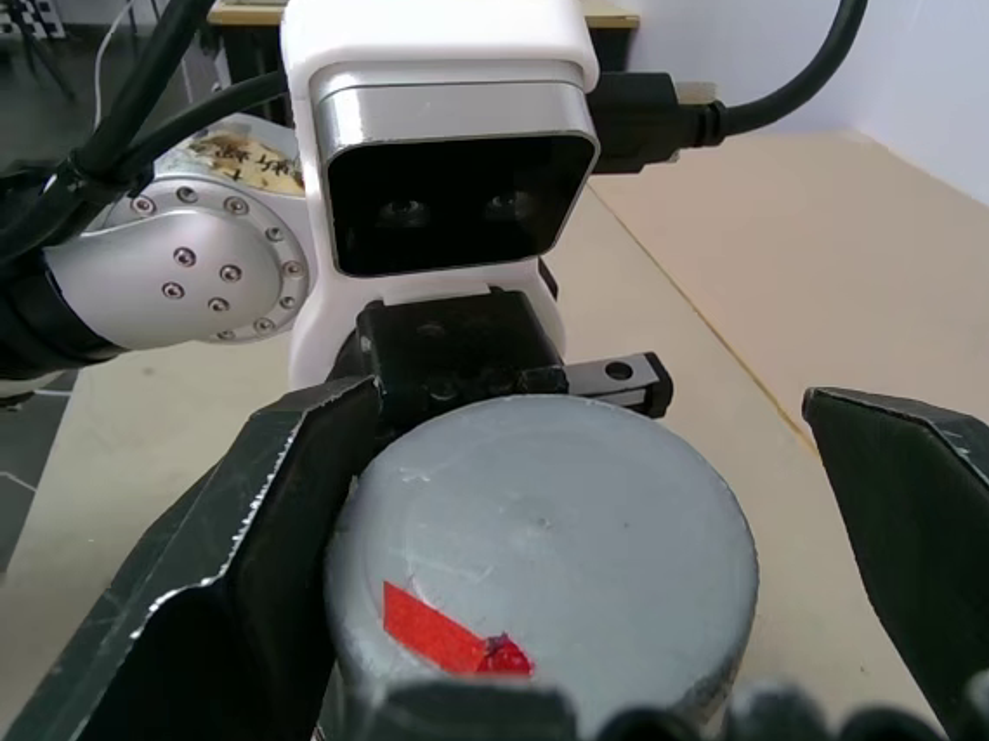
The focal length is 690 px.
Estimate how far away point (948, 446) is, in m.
0.070
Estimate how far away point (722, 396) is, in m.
0.404
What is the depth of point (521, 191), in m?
0.113
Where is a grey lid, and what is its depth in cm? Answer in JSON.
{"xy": [540, 549], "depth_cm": 7.6}
